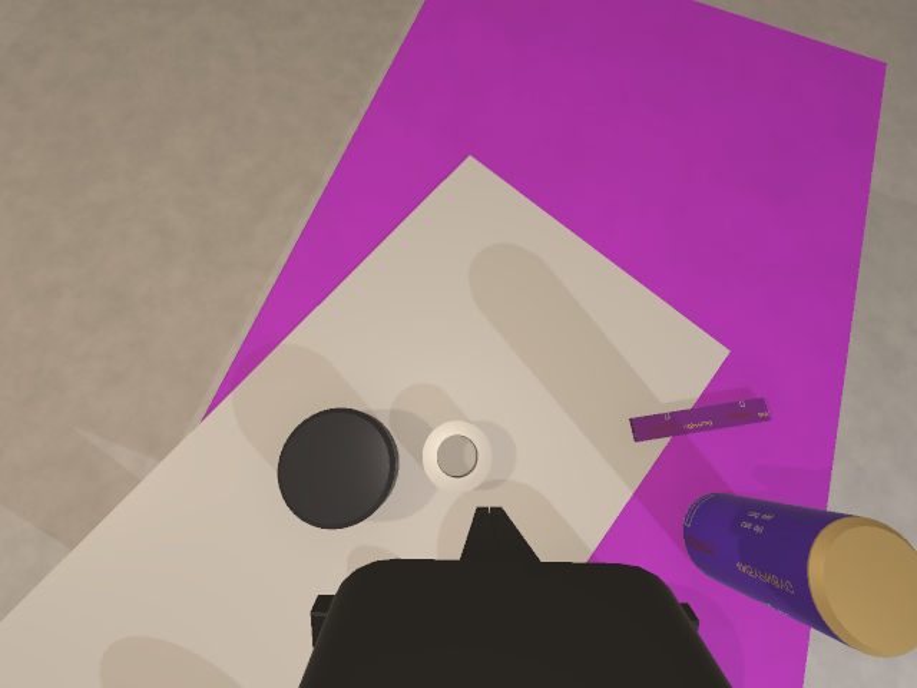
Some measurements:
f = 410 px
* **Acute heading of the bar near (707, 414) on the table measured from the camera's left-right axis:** 9°
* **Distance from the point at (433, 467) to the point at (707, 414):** 23 cm
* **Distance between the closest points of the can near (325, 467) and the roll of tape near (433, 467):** 2 cm
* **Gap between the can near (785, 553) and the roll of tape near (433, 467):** 16 cm
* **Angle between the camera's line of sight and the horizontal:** 76°
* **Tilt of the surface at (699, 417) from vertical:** 90°
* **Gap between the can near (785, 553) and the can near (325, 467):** 23 cm
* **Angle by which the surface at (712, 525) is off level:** 90°
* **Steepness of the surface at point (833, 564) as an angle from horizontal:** 0°
